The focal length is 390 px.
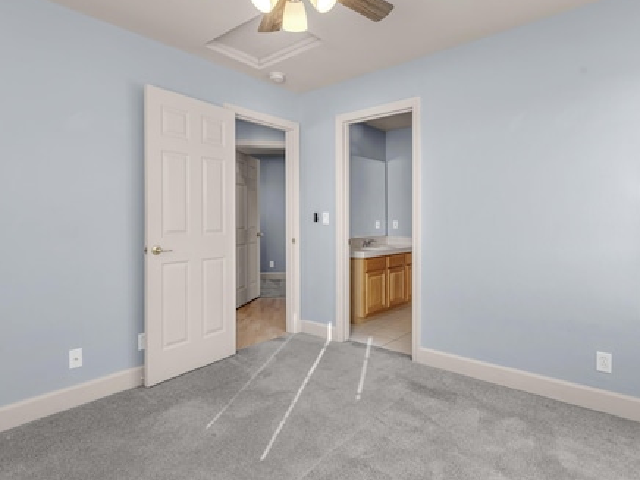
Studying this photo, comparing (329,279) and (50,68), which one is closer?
(50,68)

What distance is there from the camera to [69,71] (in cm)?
243

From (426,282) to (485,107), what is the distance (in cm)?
145

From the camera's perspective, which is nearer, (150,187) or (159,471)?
(159,471)

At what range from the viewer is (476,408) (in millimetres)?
2499

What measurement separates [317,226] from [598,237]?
7.76 feet

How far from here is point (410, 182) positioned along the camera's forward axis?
5.36 metres

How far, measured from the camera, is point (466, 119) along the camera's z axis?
2973 mm

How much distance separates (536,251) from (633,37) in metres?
1.41

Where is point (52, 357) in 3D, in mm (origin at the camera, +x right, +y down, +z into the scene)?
(-1660, 721, 2417)

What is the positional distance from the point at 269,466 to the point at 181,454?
0.47 m

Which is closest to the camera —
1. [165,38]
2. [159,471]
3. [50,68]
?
[159,471]

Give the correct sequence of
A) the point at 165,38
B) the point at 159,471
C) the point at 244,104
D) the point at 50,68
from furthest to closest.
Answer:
the point at 244,104 → the point at 165,38 → the point at 50,68 → the point at 159,471

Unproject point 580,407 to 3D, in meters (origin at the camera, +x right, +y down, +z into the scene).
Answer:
(1.65, 1.05, 2.51)

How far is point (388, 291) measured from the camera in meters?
4.73

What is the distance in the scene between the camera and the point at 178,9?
95.7 inches

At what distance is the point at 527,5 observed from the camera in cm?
240

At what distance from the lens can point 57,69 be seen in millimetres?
2372

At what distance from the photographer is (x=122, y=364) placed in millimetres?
2771

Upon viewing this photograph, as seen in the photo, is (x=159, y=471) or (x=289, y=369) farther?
(x=289, y=369)

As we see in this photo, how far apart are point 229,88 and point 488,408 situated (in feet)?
10.5

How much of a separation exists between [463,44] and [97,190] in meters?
2.90

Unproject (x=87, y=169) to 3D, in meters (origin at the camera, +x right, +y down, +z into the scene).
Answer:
(-1.54, -0.47, 2.53)
